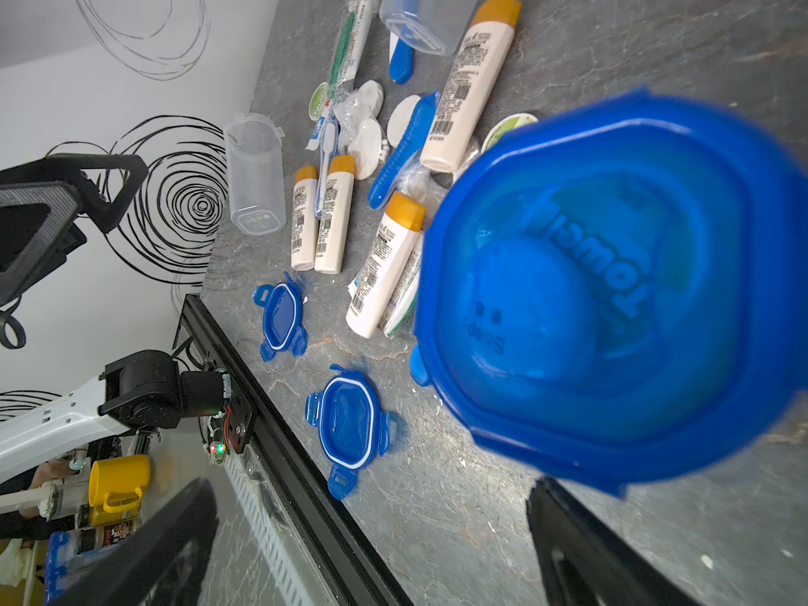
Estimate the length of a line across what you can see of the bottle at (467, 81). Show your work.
Physical span ≈ 3.4 cm
Edges: (450, 74), (490, 91)
Span in pixels = √((490 − 450)² + (91 − 74)²) = 43 px
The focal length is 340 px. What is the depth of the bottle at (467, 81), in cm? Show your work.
Distance = focal length × physical span / span in pixels = 340 × 3.4 / 43 = 26.9 cm
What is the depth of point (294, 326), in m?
0.414
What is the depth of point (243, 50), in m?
0.663
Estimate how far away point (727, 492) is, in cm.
15.5
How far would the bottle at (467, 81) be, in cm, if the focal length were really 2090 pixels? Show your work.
Distance = focal length × physical span / span in pixels = 2090 × 3.4 / 43 = 165.3 cm
